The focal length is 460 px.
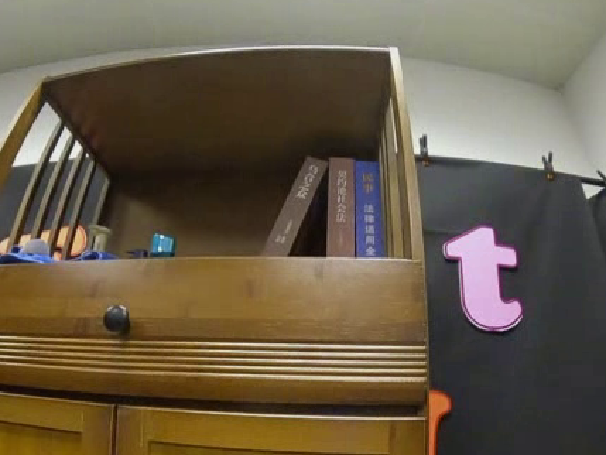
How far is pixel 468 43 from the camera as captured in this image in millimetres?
2230

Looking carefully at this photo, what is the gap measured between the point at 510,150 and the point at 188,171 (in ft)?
5.483

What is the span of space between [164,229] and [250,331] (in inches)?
22.42

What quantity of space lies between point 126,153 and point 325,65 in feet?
1.513

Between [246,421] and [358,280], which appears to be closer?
[246,421]

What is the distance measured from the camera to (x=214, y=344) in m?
0.373

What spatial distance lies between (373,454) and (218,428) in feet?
0.439

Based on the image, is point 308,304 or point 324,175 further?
point 324,175

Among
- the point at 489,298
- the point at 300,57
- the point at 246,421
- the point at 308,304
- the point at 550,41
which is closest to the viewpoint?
the point at 246,421

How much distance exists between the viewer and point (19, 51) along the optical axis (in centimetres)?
213.5

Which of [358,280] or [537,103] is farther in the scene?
[537,103]

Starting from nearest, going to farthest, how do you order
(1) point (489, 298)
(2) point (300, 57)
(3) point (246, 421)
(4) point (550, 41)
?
1. (3) point (246, 421)
2. (2) point (300, 57)
3. (1) point (489, 298)
4. (4) point (550, 41)

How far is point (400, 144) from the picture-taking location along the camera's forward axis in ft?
1.775

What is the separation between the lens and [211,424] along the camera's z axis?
0.336 metres

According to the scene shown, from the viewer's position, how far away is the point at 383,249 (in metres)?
0.649

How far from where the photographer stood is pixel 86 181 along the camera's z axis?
87.6cm

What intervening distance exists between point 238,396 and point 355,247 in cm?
35.8

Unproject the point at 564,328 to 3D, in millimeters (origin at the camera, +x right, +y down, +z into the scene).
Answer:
(622, 236, 919)

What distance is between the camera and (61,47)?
2.191 m

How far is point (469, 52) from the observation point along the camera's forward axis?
2.298 m

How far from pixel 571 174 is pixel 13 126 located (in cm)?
141.3

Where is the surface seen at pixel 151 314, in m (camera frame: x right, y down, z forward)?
(-0.140, 0.085, 0.392)

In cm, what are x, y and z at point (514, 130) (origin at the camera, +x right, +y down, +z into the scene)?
(106.0, -62.5, 212.3)
